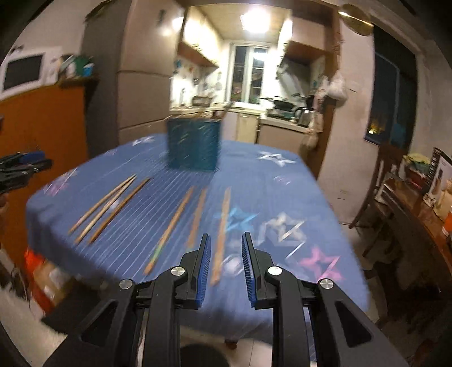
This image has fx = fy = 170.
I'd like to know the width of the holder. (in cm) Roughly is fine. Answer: Roughly 14 cm.
